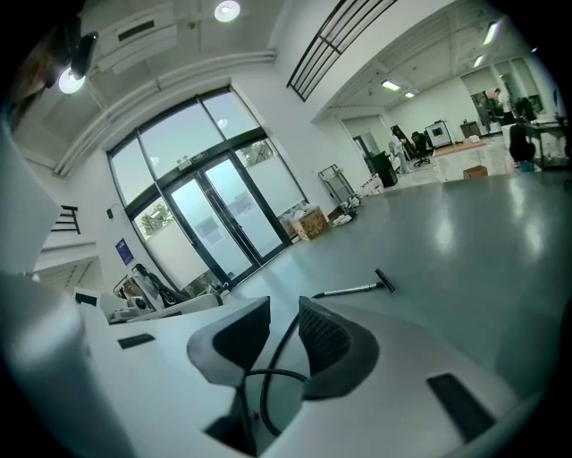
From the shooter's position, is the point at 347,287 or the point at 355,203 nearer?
the point at 347,287

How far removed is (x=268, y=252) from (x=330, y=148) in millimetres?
2979

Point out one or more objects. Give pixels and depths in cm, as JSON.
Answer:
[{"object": "wand", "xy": [344, 291], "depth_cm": 112.0}, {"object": "cardboard box", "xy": [312, 223], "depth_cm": 268.5}]

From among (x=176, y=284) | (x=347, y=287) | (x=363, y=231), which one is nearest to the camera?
(x=347, y=287)

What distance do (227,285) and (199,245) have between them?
0.972 meters

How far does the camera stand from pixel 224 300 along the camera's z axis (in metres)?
2.315

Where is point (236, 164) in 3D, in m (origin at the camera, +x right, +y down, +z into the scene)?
(-1.007, -1.408, 2.552)

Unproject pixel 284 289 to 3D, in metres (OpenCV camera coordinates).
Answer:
(-0.005, 0.749, 1.696)

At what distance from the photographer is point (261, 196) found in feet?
8.976

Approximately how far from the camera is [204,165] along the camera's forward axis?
7.701 ft

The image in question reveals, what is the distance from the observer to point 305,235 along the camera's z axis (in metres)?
2.714

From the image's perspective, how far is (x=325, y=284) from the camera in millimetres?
1358

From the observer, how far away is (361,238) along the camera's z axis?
1711 millimetres

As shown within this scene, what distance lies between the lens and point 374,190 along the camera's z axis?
2852 millimetres

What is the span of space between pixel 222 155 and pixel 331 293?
3060mm

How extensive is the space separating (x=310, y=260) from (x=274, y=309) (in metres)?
0.868

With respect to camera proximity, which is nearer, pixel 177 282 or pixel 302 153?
pixel 177 282

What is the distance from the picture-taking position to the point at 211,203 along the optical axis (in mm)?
2455
